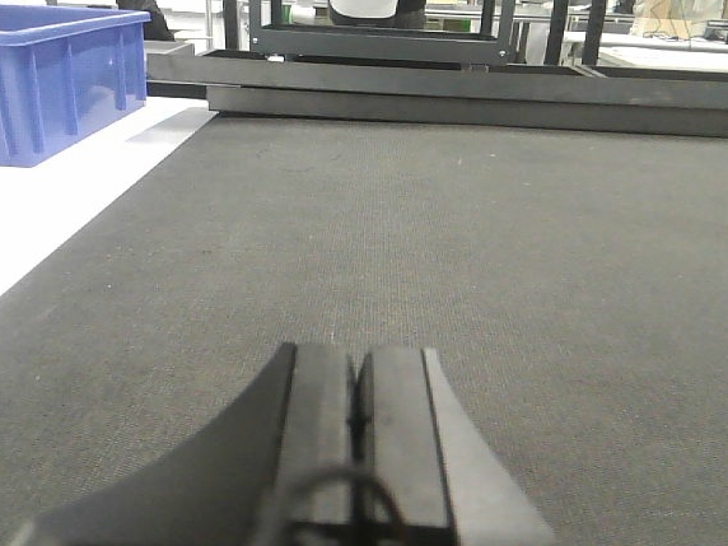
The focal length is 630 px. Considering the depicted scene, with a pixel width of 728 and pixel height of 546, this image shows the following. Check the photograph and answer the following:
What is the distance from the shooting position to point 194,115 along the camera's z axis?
103.1 centimetres

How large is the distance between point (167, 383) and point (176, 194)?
348 millimetres

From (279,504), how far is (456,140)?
86.3 centimetres

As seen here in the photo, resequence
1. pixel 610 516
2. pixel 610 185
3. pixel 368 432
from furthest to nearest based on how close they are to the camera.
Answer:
pixel 610 185, pixel 610 516, pixel 368 432

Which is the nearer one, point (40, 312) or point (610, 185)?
point (40, 312)

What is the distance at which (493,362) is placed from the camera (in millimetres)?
385

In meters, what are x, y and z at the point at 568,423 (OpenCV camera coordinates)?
(0.106, 0.078, 0.335)

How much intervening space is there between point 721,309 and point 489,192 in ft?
0.914

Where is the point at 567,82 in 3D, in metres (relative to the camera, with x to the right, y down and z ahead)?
(0.304, -0.287, 0.953)

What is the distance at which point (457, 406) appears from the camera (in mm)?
100

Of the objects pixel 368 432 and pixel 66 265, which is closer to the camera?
pixel 368 432

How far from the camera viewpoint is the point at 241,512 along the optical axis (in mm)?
65

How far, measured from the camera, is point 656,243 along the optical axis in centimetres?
58.0

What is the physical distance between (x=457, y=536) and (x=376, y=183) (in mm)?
646

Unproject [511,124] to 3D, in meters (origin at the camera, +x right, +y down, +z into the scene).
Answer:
(0.229, -0.233, 0.987)

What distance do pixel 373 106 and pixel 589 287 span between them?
0.571m

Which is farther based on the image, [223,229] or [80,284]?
[223,229]

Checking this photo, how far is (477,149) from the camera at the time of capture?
2.807 ft

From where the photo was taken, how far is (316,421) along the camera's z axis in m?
0.090

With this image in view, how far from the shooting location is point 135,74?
109.3cm

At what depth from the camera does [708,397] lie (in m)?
0.364

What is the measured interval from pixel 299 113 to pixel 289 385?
3.020 feet

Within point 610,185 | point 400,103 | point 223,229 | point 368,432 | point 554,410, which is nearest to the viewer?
point 368,432
